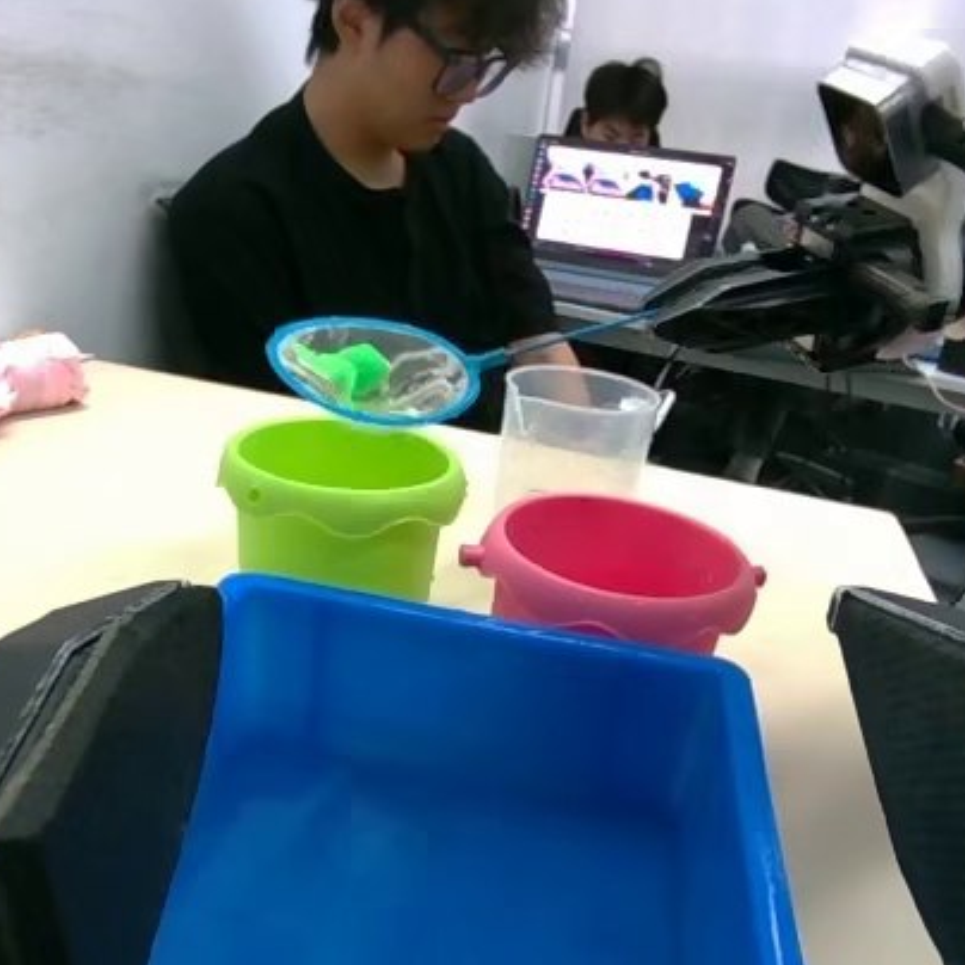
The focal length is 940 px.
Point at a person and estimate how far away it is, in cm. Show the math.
Location: (371, 182)
Endpoints: (177, 191), (507, 191)
Size in pixels = 507 - 177 = 330 px
Physical size ≈ 36.0 cm
Depth = focal length * physical size / size in pixels = 940 * 36.0 / 330 = 102.5 cm
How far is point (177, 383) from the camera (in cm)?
77.5
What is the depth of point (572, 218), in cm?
142.5
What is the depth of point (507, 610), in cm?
37.8
